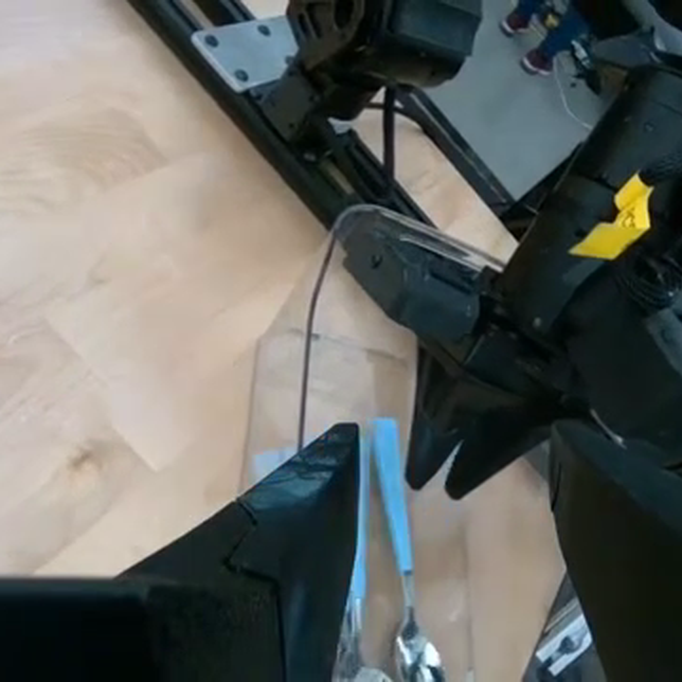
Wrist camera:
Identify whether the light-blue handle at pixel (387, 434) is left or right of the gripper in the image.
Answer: For the light-blue handle at pixel (387, 434), it's left.
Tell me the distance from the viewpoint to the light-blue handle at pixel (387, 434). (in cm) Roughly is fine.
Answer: Estimated at 37 cm.
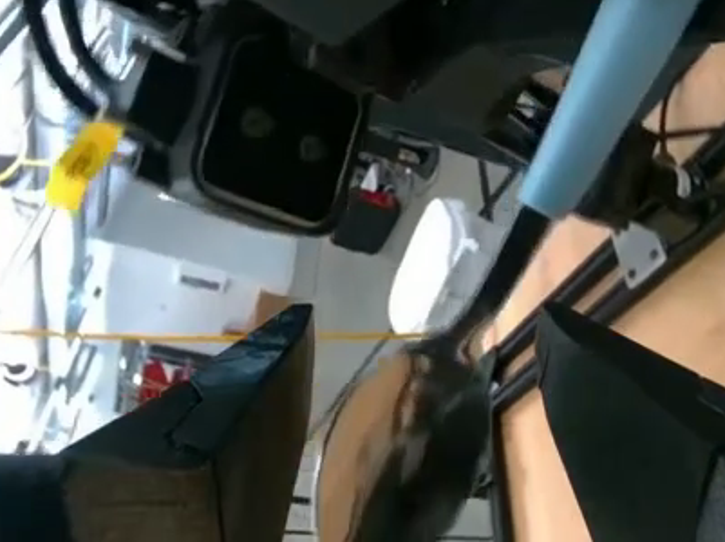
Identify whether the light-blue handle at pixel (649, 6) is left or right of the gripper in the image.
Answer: For the light-blue handle, it's right.
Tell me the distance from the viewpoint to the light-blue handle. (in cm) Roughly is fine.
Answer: Estimated at 9 cm.
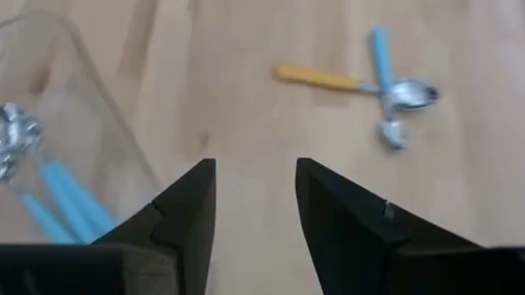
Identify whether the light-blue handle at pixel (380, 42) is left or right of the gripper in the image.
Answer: For the light-blue handle at pixel (380, 42), it's right.
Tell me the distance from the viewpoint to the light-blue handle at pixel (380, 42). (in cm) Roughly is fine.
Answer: Estimated at 44 cm.
